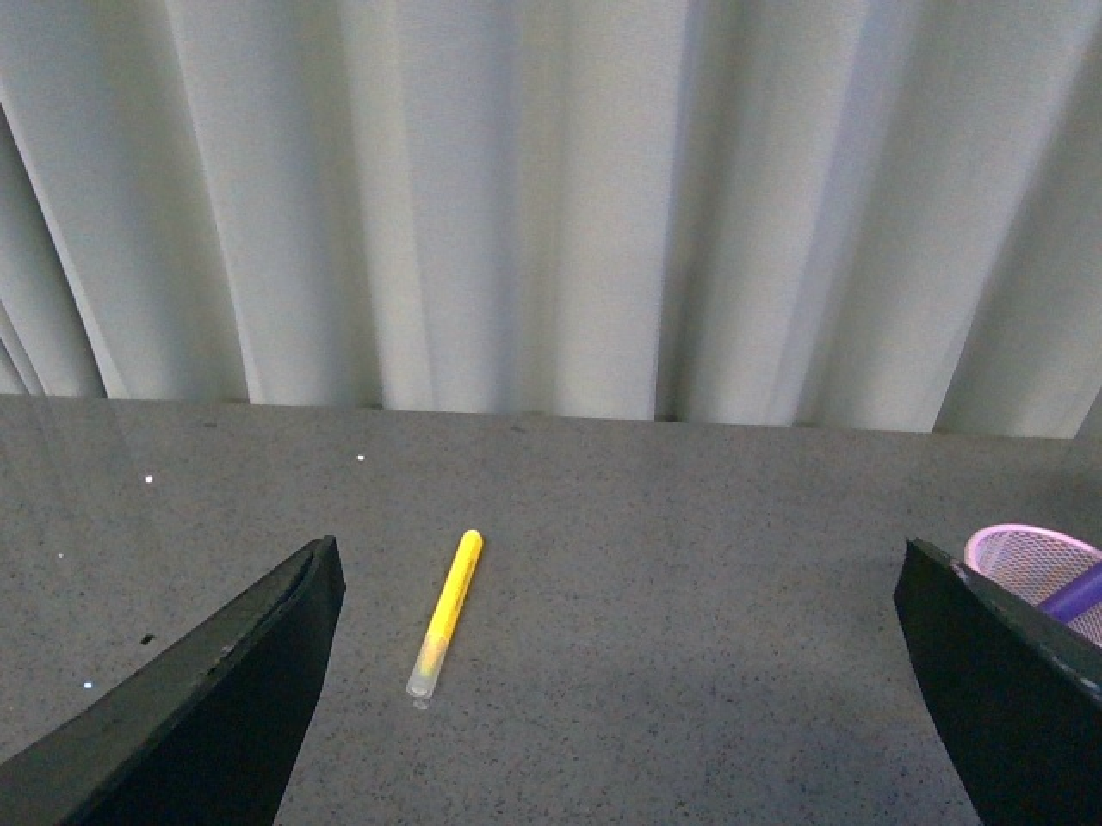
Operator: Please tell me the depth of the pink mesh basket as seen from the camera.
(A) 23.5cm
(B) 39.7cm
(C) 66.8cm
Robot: B
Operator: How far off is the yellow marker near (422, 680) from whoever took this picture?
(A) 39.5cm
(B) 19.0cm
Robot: A
